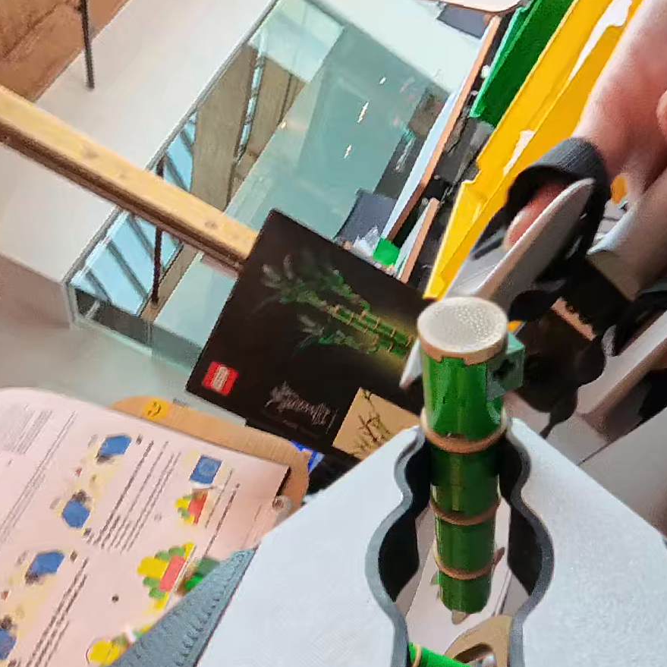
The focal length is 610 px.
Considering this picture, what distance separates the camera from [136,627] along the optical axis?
58.3 cm

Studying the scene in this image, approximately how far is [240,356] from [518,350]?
20.49 inches

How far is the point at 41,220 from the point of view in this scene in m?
4.824

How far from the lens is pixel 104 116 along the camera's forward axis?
544.0 cm

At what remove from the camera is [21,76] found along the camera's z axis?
535.5cm

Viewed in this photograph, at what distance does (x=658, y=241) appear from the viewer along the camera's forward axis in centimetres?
22.4

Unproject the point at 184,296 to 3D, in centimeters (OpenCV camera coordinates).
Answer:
(-105.6, -20.2, 519.3)

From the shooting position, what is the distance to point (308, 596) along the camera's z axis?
0.272ft

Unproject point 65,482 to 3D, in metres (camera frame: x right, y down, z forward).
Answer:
(-0.262, 0.159, 0.673)

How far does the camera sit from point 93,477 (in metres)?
0.673

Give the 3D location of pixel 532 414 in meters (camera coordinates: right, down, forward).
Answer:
(0.133, 0.053, 0.392)

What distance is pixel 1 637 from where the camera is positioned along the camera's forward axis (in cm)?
58.9

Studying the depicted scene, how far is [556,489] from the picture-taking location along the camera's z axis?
9.9 centimetres
